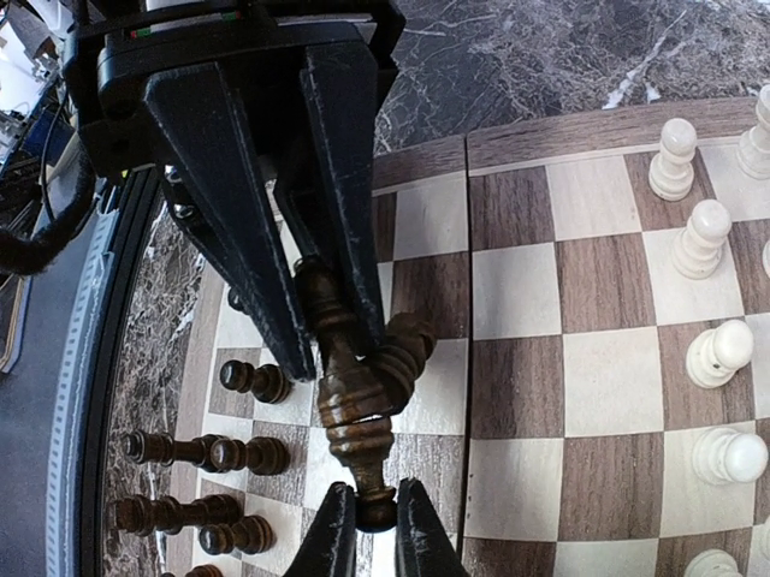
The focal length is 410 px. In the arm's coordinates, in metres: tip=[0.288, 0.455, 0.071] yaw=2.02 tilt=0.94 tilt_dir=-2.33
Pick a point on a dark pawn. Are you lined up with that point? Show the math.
Dark pawn: pixel (253, 535)
Spot straight below the gripper: (375, 498)
Offset right in the image ≈ -0.062 m
Offset up in the image ≈ -0.021 m
Image right, in the arm's axes = (cos(yaw), sin(yaw)) = (cos(2.02), sin(2.02)) = (-0.434, 0.901)
Image up, in the arm's axes = (-sin(yaw), cos(yaw)) = (-0.901, -0.434)
Move = offset right * image right + offset up * image up = -0.062 * (-0.434, 0.901) + (-0.021) * (-0.901, -0.434) = (0.046, -0.047) m
Target = tip + move = (0.288, 0.455) + (0.046, -0.047) = (0.334, 0.408) m
Distance to move = sqrt(0.046^2 + (-0.047)^2) = 0.066 m
Lined up (within 0.02 m)? 0.066 >= 0.02, so no
